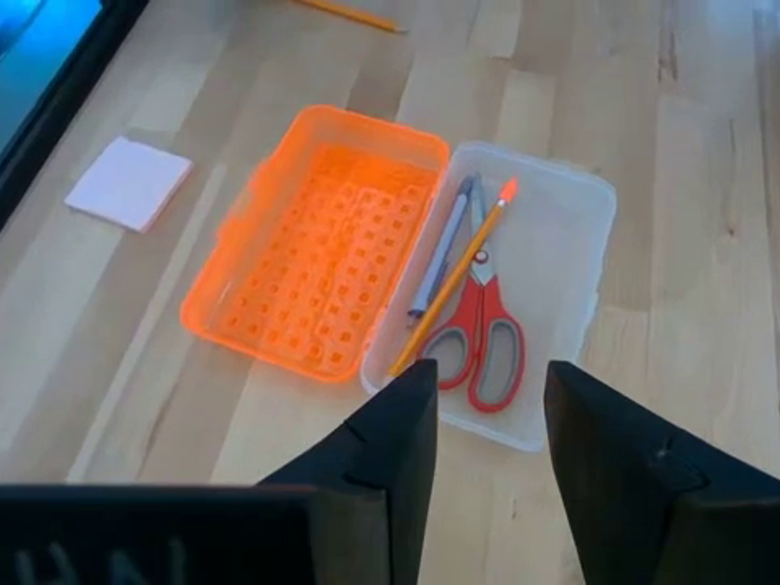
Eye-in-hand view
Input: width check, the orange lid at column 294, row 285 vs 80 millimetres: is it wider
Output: Yes
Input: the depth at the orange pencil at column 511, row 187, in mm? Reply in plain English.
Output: Measured from the camera, the orange pencil at column 511, row 187 is 434 millimetres away.
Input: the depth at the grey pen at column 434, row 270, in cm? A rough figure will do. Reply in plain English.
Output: From the lens, the grey pen at column 434, row 270 is about 40 centimetres away.
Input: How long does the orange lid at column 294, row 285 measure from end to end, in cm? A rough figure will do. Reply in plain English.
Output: The object referred to as the orange lid at column 294, row 285 is roughly 22 centimetres long.
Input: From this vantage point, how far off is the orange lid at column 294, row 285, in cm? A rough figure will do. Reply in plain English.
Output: The depth of the orange lid at column 294, row 285 is 41 centimetres.
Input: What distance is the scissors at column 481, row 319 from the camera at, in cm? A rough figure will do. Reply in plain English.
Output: Along the camera's viewing axis, the scissors at column 481, row 319 is 39 centimetres out.
